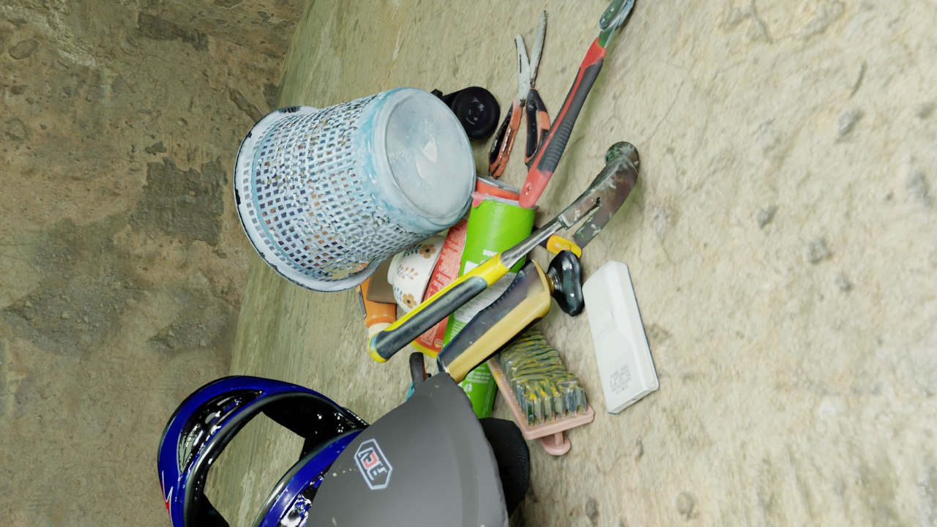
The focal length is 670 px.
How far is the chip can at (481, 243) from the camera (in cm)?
70.9
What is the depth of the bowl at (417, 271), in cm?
85.7
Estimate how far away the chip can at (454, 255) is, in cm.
78.5
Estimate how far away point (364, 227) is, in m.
1.130
